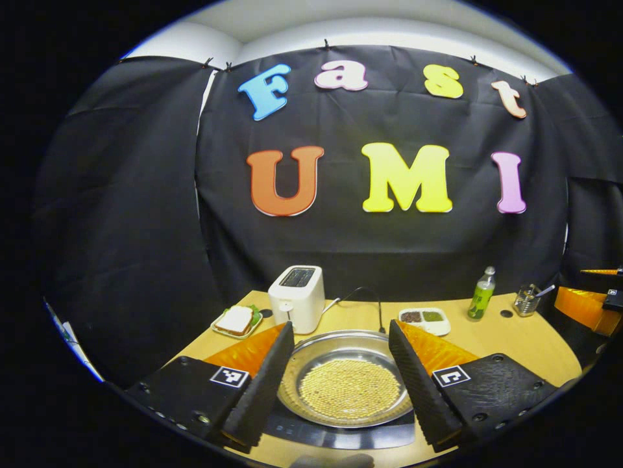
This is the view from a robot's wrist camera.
**How far into the scene is the white cap at [490, 270], counting from the camera? Answer in metres.**
0.413

**Depth check: is point [461, 205] in front of the small pale tray at [237, 335] from the camera's point of view? Write 1 for yes and 0 for no.**
0

**Need depth of the round stainless-steel pot at [347, 387] from the camera. Answer in metres.**
0.284

**How far back from the lens is point [256, 288]? Answer in metres.**
0.879

